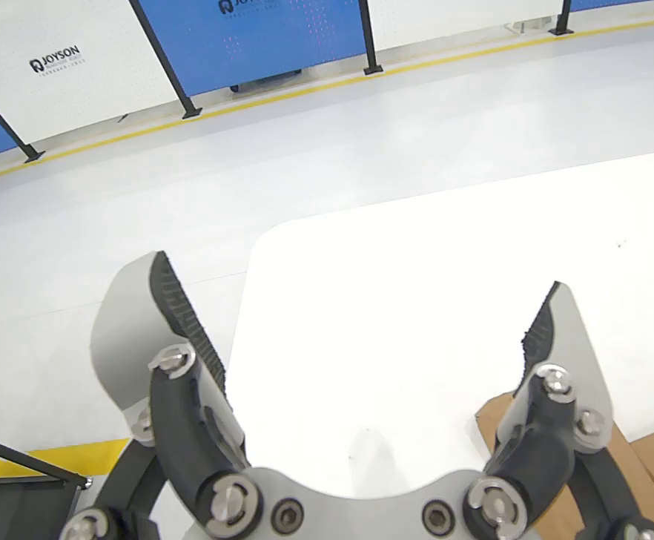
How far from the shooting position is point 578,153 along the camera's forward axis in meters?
1.366

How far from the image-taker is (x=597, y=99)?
5.214 ft

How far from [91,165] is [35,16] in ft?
2.660

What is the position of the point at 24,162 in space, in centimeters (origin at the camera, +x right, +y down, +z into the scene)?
(-214.3, -75.7, 258.9)

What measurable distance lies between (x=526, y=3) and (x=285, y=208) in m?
2.143

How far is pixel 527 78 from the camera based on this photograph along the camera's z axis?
185.6 centimetres

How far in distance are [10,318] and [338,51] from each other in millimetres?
2249

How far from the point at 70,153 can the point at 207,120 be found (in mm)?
1025

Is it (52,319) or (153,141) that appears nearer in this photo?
(52,319)

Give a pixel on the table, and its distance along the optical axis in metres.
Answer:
[494,239], 0.353 metres

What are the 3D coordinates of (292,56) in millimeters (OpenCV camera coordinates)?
(-222, -1364, 2258)

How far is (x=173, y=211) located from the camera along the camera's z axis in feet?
5.607

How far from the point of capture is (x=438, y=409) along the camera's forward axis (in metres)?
0.259

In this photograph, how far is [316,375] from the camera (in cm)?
30.4

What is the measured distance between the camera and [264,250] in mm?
426

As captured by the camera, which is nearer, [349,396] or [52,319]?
[349,396]

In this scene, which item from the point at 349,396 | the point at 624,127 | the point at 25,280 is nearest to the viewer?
the point at 349,396

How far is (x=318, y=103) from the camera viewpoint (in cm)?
218.4
